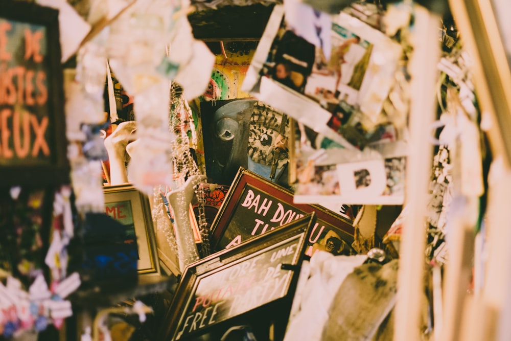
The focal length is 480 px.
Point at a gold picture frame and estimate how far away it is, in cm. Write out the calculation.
Pixel: (136, 217)
Endpoints: (117, 185), (157, 272)
Size in the image = sqrt((157 - 117)^2 + (272 - 185)^2) = 96 px
Real size ≈ 19.9 cm
Distance from the camera = focal length * real size / size in the image = 480 * 19.9 / 96 = 99.5 cm
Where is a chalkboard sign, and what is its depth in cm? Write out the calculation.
Pixel: (273, 213)
Endpoints: (222, 205), (352, 234)
Size in the image = sqrt((352 - 222)^2 + (234 - 205)^2) = 133 px
Real size ≈ 33.8 cm
Distance from the camera = focal length * real size / size in the image = 480 * 33.8 / 133 = 122.0 cm
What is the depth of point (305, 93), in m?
0.78
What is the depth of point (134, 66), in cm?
71.3
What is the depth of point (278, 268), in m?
0.91
